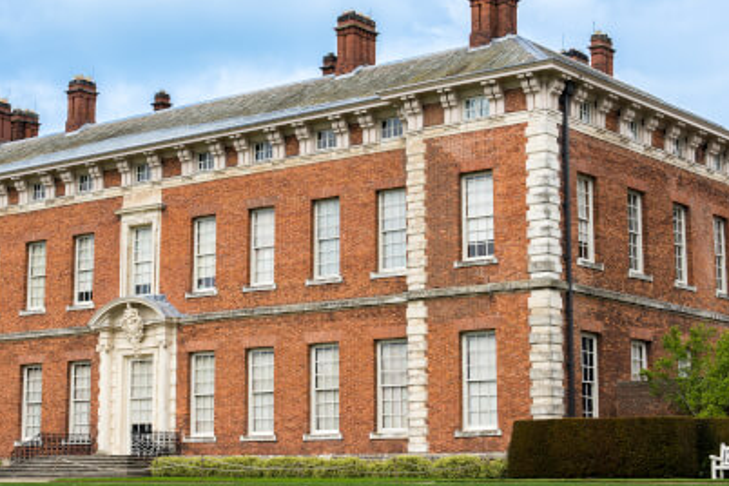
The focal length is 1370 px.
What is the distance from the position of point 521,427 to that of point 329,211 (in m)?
9.10

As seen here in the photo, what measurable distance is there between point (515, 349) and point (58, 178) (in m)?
16.3

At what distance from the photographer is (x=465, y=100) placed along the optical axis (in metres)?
32.1

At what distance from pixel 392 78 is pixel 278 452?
10173 millimetres

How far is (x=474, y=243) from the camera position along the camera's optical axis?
3184cm

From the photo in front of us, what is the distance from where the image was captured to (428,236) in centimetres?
3223

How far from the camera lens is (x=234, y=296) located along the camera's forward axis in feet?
118

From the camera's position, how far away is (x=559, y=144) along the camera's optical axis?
1228 inches

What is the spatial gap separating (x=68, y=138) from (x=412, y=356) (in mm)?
18100

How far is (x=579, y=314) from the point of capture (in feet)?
102

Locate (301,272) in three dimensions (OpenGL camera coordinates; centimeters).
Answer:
(-159, -76, -3481)

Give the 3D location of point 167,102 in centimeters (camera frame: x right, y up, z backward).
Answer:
(-677, 484, -4700)

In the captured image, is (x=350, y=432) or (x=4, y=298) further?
(x=4, y=298)

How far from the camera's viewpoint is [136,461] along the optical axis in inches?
1395

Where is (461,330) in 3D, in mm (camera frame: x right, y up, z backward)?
(2204, -2004, -31448)

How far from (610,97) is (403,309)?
697 cm

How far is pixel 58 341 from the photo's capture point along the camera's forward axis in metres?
39.7

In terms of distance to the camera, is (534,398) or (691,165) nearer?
(534,398)

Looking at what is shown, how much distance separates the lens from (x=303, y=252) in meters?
34.9

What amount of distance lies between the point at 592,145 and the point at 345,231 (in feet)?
20.8
